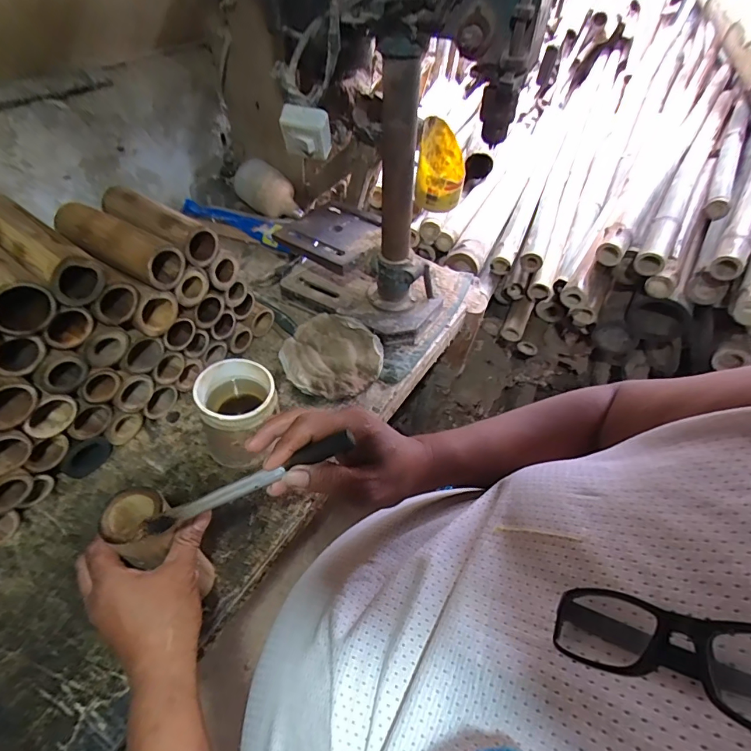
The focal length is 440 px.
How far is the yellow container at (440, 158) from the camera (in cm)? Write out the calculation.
Edge pixels: (443, 119), (432, 213)
Actual span across the line of sight ≈ 18.0 cm
Apparent span = √((443 − 432)² + (213 − 119)²) = 95 px
Depth = focal length × actual span ÷ apparent span = 440 × 18.0 ÷ 95 = 83.4 cm
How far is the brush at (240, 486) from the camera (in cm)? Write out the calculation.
Edge pixels: (143, 531), (352, 436)
Actual span across the line of sight ≈ 17.7 cm
Apparent span = √((352 − 143)² + (531 − 436)²) = 230 px
Depth = focal length × actual span ÷ apparent span = 440 × 17.7 ÷ 230 = 33.9 cm
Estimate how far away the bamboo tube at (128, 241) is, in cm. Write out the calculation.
Edge pixels: (56, 212), (182, 275)
Actual span across the line of sight ≈ 17.6 cm
Apparent span = √((182 − 56)² + (275 − 212)²) = 141 px
Depth = focal length × actual span ÷ apparent span = 440 × 17.6 ÷ 141 = 54.9 cm
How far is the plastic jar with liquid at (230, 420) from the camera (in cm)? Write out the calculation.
Edge pixels: (234, 358), (234, 468)
Actual span across the line of sight ≈ 14.6 cm
Apparent span = 468 − 358 = 110 px
Depth = focal length × actual span ÷ apparent span = 440 × 14.6 ÷ 110 = 58.4 cm
